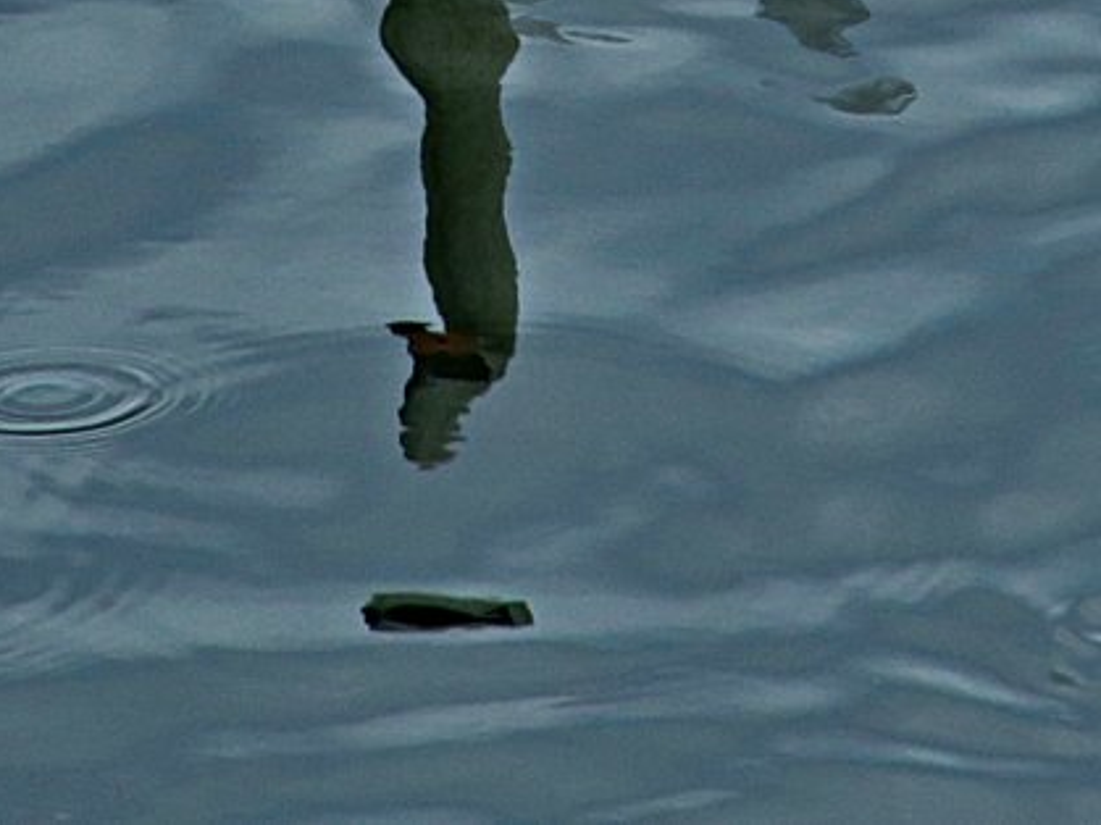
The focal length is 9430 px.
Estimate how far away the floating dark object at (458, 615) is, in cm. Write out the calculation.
Endpoints: (361, 615), (532, 609)
Real size ≈ 24.7 cm
Apparent size = √((532 - 361)² + (615 - 609)²) = 171 px
Distance = focal length · real size / apparent size = 9430 · 24.7 / 171 = 1362.1 cm
